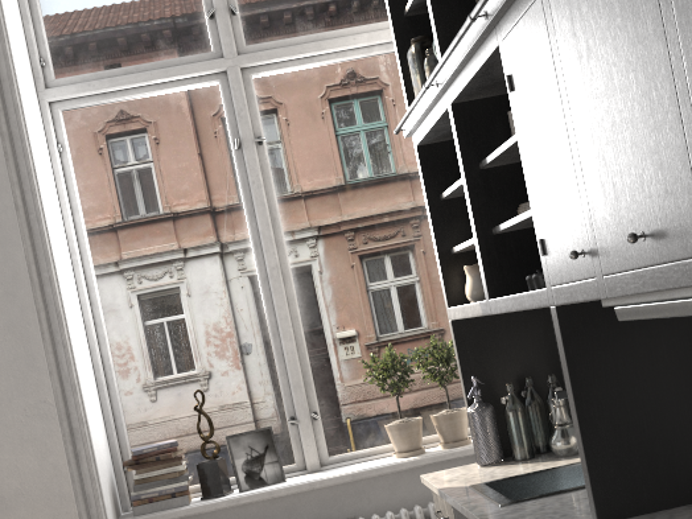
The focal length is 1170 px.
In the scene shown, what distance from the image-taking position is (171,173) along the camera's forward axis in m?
5.47

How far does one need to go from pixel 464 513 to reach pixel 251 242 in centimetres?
215

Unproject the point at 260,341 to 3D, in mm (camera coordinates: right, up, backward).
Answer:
(-396, -382, -5437)

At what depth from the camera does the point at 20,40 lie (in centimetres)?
525

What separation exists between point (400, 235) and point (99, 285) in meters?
1.41

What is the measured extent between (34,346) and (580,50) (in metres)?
3.08

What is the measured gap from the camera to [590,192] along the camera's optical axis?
8.39ft

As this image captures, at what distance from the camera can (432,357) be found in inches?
211

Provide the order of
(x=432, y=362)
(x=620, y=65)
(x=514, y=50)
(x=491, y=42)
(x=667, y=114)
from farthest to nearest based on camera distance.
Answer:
(x=432, y=362) → (x=491, y=42) → (x=514, y=50) → (x=620, y=65) → (x=667, y=114)

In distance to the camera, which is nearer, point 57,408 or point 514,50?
point 514,50

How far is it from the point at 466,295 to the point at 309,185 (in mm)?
1287

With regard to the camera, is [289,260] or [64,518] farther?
[289,260]

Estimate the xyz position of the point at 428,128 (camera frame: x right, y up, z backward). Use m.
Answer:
(0.30, 0.47, -4.32)

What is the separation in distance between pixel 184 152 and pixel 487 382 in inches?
72.8

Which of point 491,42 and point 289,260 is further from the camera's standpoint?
point 289,260

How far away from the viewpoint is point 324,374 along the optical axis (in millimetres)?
5450

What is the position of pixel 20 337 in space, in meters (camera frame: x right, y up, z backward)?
(-1.34, -0.32, -4.85)

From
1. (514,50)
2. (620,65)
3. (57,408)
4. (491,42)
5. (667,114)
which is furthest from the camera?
(57,408)

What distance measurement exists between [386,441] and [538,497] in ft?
6.41

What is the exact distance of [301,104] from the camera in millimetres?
5536

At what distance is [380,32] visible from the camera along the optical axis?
5.54 m

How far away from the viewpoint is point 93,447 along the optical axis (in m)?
4.85

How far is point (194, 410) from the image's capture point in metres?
5.24
